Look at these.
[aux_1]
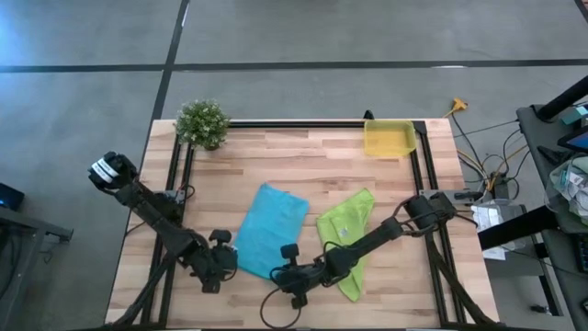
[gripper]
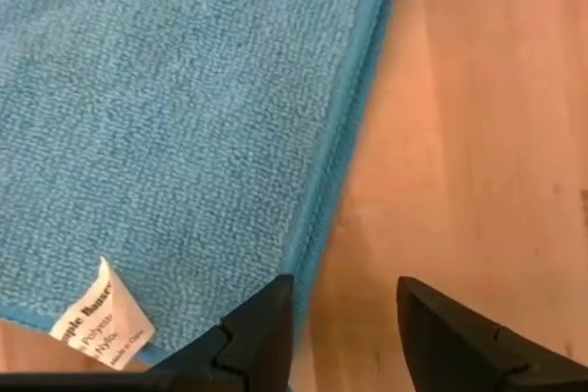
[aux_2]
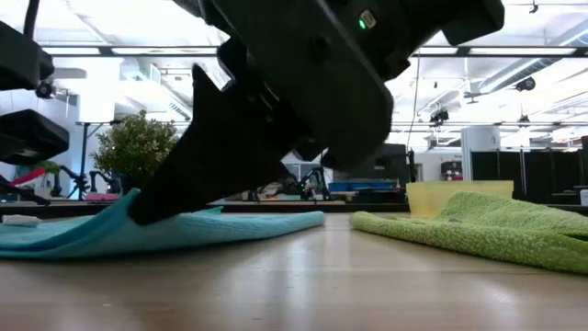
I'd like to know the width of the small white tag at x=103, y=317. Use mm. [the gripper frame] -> 21 mm
